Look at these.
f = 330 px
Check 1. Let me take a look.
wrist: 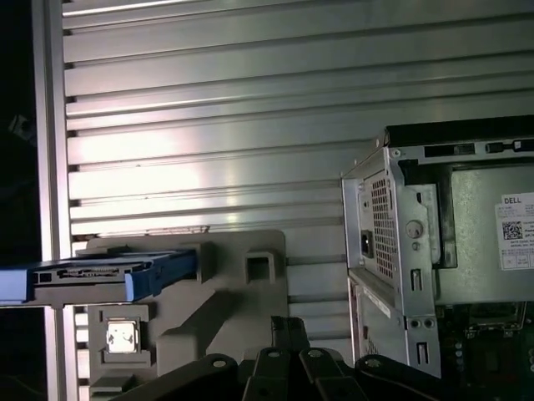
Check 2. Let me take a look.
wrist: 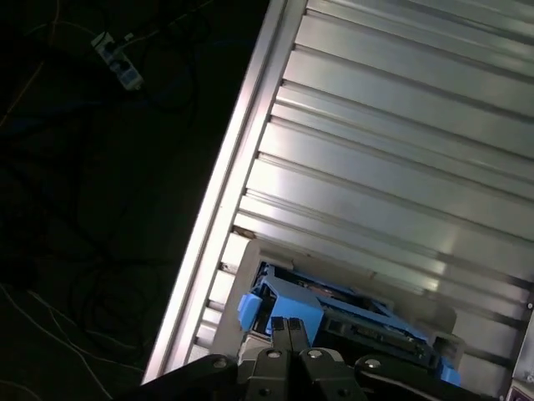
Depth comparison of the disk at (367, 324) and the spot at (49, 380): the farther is the spot at (49, 380).
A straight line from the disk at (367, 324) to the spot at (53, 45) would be 1.468 m long.
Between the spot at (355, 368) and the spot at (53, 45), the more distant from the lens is the spot at (53, 45).
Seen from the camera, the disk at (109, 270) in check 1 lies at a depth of 0.205 m.
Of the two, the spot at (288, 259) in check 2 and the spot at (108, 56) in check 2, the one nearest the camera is the spot at (288, 259) in check 2.
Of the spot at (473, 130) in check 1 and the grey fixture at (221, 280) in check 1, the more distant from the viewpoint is the grey fixture at (221, 280) in check 1.
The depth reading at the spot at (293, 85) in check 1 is 0.358 m.
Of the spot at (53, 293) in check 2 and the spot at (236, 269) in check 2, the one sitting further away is the spot at (53, 293) in check 2.
